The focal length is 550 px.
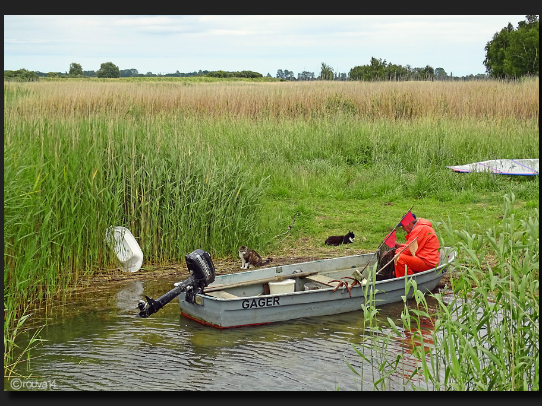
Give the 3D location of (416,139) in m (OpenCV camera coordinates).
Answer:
(3.73, -1.62, 14.07)

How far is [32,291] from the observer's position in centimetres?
669

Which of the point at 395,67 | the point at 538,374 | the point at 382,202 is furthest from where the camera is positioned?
the point at 395,67

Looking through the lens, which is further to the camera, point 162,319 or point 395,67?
point 395,67

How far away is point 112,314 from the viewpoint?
22.0ft

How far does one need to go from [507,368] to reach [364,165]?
989 cm

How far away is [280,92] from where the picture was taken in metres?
19.1

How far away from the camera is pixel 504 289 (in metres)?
3.85

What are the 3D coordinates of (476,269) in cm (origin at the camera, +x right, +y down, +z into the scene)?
(151, 49, 404)

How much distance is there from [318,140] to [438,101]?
17.9 feet

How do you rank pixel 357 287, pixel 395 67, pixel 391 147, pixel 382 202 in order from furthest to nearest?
pixel 395 67 → pixel 391 147 → pixel 382 202 → pixel 357 287

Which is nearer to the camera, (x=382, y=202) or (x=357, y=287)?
(x=357, y=287)

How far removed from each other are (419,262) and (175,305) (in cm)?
323

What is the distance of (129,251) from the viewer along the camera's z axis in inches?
323

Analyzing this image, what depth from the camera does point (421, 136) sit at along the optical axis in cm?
1424

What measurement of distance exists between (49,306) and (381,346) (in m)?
4.06

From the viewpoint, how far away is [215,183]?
8626 millimetres

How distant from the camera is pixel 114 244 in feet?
26.4

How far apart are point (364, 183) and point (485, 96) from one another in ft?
24.5

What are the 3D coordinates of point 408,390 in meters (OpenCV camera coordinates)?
(1.18, 1.62, 4.74)

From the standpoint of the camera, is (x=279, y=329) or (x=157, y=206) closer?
(x=279, y=329)

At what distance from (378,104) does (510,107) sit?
4.00m

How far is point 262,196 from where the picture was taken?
9610 millimetres
